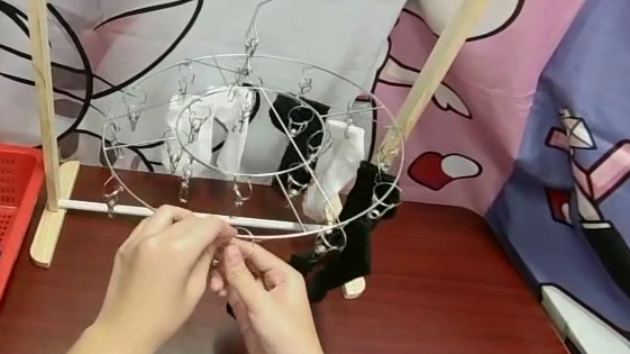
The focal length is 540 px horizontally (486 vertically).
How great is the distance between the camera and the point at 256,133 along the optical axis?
2.763 feet

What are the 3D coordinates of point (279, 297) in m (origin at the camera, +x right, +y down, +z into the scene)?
(-0.030, 0.111, 0.466)

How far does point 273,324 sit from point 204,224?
0.353 ft

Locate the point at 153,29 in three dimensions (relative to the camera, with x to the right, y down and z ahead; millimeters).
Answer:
(-209, -217, 671)

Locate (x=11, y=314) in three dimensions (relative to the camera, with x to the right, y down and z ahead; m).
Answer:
(-0.361, 0.188, 0.601)

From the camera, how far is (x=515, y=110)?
0.780m

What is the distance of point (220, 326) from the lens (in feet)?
2.219

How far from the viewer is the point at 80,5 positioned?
2.064 feet

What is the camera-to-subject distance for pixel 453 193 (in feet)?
3.265

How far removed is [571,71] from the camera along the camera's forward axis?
743 millimetres

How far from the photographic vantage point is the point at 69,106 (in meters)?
0.747

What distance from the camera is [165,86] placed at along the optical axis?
76.5cm

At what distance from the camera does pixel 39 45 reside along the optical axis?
1.617 ft

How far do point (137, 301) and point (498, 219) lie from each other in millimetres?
716
